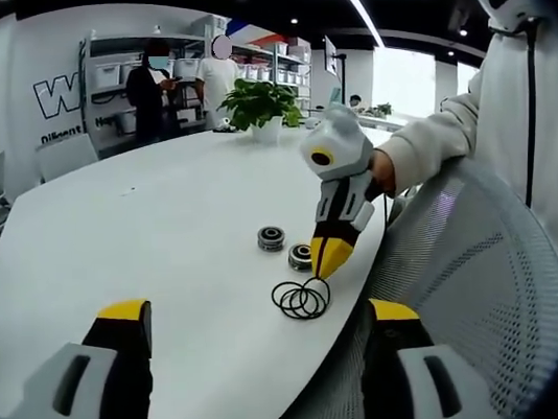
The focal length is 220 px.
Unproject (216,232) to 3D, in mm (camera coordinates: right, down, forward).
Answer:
(-105, 39, 365)

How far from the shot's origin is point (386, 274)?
28.6cm

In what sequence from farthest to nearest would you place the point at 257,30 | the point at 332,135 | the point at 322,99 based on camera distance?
the point at 322,99, the point at 257,30, the point at 332,135

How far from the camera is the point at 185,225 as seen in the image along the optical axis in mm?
381

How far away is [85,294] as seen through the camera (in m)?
0.21

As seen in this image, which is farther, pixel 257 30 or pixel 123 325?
pixel 257 30

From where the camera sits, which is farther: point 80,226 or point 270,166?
point 270,166

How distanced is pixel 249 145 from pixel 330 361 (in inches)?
34.95

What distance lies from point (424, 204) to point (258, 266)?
0.29 meters

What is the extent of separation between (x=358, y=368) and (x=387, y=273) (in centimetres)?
15.3

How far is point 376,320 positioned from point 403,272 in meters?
0.21

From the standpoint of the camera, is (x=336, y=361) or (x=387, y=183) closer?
(x=336, y=361)

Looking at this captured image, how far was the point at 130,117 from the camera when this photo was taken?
1.75 meters

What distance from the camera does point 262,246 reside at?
328 mm

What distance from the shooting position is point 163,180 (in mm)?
576

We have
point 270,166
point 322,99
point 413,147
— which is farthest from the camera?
point 322,99

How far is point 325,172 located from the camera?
0.897 ft

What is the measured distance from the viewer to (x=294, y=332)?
0.687 feet

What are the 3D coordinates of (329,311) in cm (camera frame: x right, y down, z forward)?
(6.0, 11.9, 23.3)

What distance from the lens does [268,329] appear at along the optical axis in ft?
0.70

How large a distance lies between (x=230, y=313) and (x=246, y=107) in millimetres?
859

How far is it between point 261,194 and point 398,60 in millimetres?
5681

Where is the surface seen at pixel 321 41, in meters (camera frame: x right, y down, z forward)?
(1.131, -4.168, 4.281)
